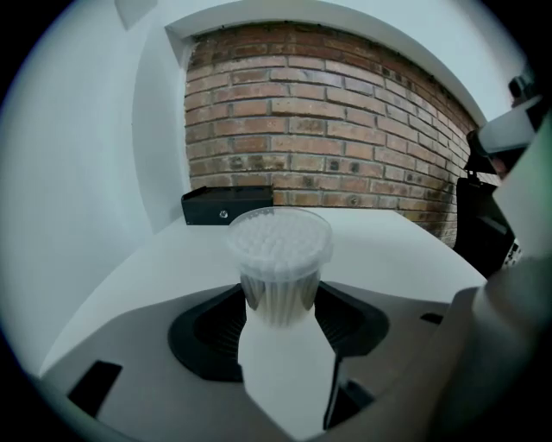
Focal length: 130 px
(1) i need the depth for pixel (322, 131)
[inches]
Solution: 13.7
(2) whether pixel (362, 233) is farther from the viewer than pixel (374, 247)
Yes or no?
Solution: yes
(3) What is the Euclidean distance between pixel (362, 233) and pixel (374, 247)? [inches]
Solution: 2.2
